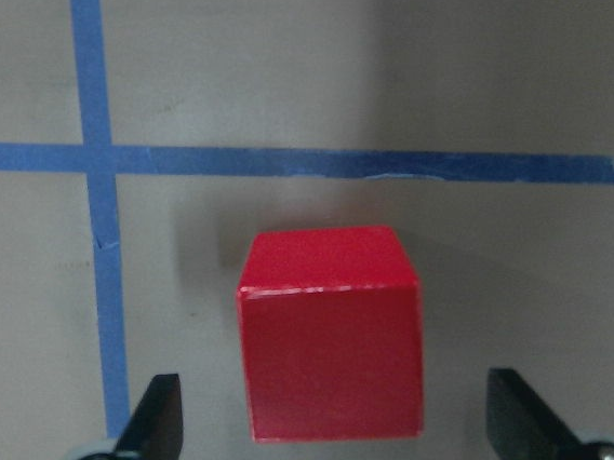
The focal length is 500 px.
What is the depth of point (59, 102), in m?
0.169
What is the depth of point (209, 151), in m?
0.171
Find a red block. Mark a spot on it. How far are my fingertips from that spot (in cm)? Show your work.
Where the fingertips would meet: at (330, 382), depth ≈ 16.0 cm
Red block: at (328, 298), depth ≈ 13.0 cm
Forward = object depth - fingertip depth = 13.0 - 16.0 = -3.0 cm
Right of the fingertips ≈ -0.3 cm
Down from the fingertips ≈ -3.3 cm
Straight-line distance = √(forward² + right² + down²) = √((-3.0)² + (-0.3)² + (-3.3)²) = 4.5 cm
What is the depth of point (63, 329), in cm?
19.0
